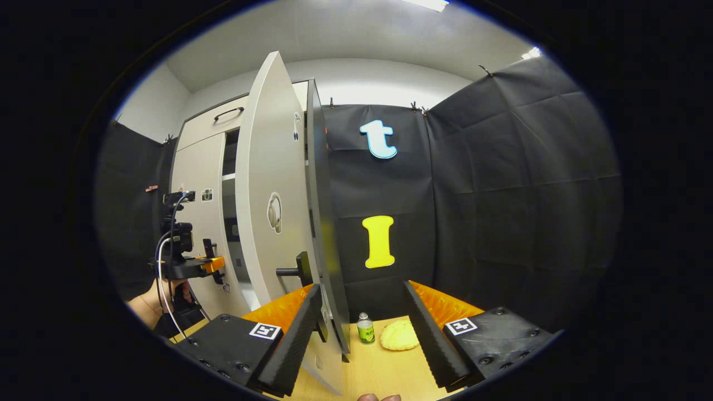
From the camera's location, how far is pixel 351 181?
0.752m

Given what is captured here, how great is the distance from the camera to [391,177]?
2.597ft

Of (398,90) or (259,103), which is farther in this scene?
(398,90)

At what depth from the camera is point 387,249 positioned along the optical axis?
76.6cm

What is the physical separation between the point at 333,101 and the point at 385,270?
1.014 metres

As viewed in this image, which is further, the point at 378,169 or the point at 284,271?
the point at 378,169

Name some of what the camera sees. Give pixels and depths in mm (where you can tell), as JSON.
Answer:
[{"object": "black handle", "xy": [229, 111], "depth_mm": 275}, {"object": "small green-labelled bottle", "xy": [365, 329], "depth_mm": 339}, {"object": "wooden floor", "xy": [373, 367]}]

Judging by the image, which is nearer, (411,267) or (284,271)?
(284,271)

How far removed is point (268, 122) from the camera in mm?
137

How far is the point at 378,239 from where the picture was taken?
762 mm

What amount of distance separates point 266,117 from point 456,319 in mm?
224

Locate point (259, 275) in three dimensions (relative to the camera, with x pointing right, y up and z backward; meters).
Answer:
(-0.068, -0.056, -0.102)

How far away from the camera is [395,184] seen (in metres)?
0.795

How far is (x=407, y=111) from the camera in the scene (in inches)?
33.43

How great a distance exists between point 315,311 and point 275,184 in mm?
133

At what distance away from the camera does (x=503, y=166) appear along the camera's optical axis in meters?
0.475

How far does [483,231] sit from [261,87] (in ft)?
2.624

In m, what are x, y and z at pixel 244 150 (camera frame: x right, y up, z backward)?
(-0.081, 0.044, -0.105)
